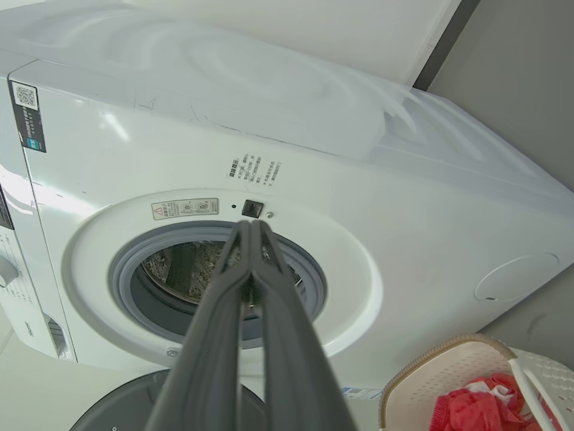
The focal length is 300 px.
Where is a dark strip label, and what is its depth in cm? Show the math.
Pixel: (27, 117)
Opposite edges: (22, 83), (35, 150)
Span in the image = √((35 - 22)² + (150 - 83)²) = 68 px
Actual span ≈ 6.4 cm
Depth = focal length × actual span / span in the image = 300 × 6.4 / 68 = 28.2 cm
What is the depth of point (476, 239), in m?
0.357
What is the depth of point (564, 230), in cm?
35.0
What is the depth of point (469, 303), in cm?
44.5
